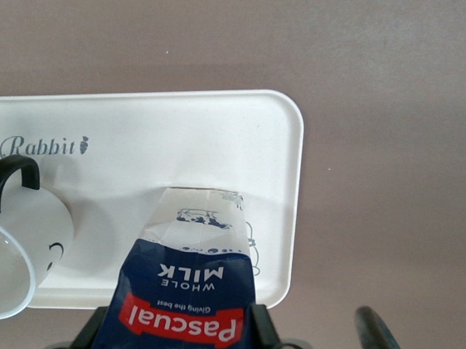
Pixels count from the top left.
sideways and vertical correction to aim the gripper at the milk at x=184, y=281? Right: 2 mm and up: 25 mm.
